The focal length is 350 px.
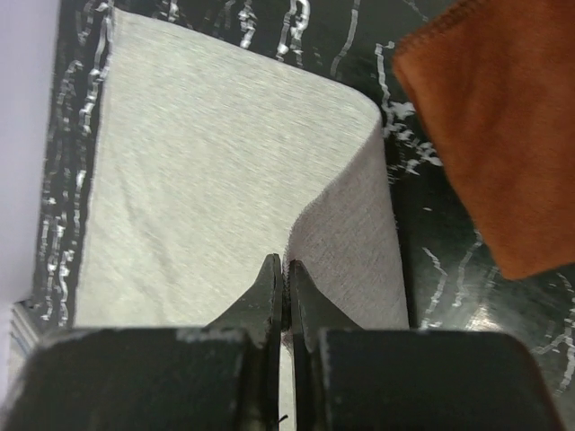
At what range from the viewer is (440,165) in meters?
0.22

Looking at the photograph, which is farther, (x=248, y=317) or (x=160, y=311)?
(x=160, y=311)

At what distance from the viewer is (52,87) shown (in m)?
0.50

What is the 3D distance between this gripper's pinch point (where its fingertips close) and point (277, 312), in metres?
0.06

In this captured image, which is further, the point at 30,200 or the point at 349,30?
the point at 30,200

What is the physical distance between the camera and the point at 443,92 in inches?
7.32

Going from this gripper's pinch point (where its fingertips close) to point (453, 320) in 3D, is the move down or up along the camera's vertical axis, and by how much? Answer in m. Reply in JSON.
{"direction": "down", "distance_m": 0.045}

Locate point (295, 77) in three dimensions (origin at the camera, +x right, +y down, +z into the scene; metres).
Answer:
(0.003, -0.110, 0.273)

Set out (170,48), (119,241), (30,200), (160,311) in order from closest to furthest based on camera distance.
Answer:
(170,48), (160,311), (119,241), (30,200)

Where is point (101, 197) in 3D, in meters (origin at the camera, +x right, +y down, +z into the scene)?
(-0.246, -0.028, 0.452)

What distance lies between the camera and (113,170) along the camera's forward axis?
42.8cm

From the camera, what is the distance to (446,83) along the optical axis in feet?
0.61

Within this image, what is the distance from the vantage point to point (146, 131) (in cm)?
38.3

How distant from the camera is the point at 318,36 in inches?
10.16

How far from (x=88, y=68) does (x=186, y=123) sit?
0.20 metres

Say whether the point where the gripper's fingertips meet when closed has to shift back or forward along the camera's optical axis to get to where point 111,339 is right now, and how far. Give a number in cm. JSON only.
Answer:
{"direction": "back", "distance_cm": 11.6}

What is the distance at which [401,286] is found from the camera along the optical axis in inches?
9.05

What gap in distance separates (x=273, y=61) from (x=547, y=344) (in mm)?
268

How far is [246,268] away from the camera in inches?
12.64

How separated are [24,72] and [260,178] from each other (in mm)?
464

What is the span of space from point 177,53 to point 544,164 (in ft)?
1.06

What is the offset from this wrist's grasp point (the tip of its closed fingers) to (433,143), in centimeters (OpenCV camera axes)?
(8.2, -6.3, 4.9)

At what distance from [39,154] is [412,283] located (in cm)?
59.9

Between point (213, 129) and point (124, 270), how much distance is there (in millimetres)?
229

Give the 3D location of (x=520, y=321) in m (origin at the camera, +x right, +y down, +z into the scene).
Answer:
(0.135, 0.060, 0.204)

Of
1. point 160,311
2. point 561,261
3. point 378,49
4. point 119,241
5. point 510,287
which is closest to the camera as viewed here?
point 561,261
